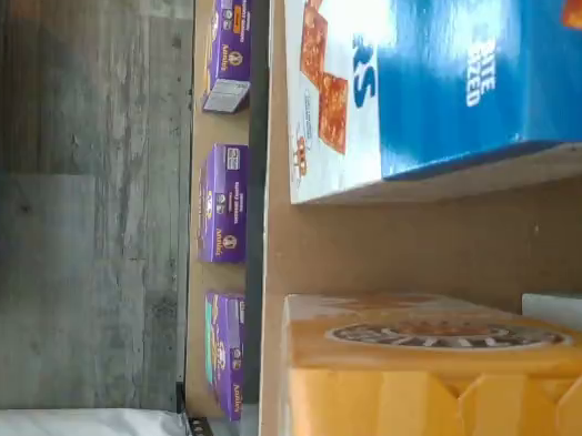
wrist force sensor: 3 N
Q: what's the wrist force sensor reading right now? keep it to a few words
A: 3 N
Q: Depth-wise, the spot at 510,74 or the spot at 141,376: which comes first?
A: spot at 510,74
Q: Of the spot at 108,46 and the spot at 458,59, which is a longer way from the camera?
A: spot at 108,46
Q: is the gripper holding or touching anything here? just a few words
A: nothing that can be seen
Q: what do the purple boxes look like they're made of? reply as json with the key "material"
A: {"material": "cardboard"}
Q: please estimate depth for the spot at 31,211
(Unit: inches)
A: 39
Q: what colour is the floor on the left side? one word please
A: grey
